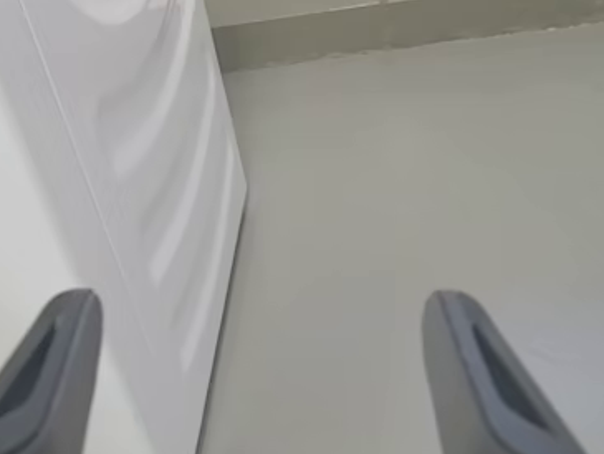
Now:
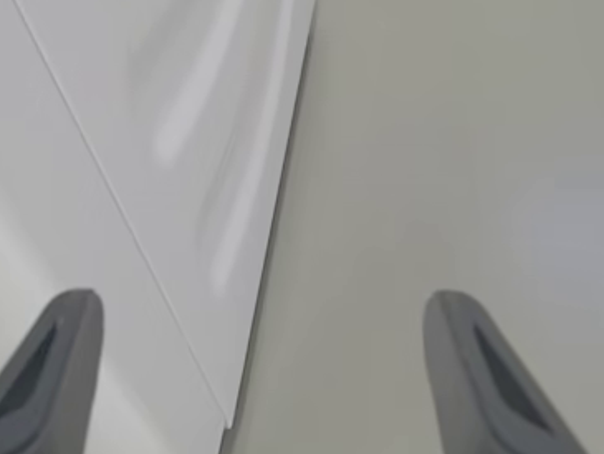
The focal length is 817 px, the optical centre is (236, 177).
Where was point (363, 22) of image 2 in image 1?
[282, 202]
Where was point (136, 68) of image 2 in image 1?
[141, 223]
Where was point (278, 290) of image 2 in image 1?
[223, 381]
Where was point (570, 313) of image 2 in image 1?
[411, 385]
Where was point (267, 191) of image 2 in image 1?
[215, 313]
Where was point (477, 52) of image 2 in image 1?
[359, 221]
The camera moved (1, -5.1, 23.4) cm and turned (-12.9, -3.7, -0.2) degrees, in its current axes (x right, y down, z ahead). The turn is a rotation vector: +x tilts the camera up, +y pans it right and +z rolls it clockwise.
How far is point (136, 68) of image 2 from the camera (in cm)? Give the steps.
In image 1: (141, 223)
Lens distortion: small
Corrected for the turn = (141, 223) rotated by (12.9, 3.7, 0.2) degrees = (194, 38)
Parallax in x = 194 - 136 = 58 px
Pixels from centre = 194 - 236 = -42 px
Depth = (focal length * move right - pixels from centre * move ahead) / parallax = (817 * 1 - (-42) * 23.4) / 58 = (817 - (-982.8)) / 58 = 1799.8 / 58 = 31.0 cm
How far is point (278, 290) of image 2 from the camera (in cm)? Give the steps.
In image 1: (223, 381)
Lens distortion: small
Corrected for the turn = (223, 381) rotated by (12.9, 3.7, 0.2) degrees = (275, 193)
Parallax in y = 193 - 290 = -97 px
Pixels from centre = 193 - 177 = 16 px
Depth = (focal length * move down - pixels from centre * move ahead) / parallax = (817 * (-5.1) - 16 * 23.4) / (-97) = (-4166.7 - 374.4) / (-97) = -4541.1 / (-97) = 46.8 cm
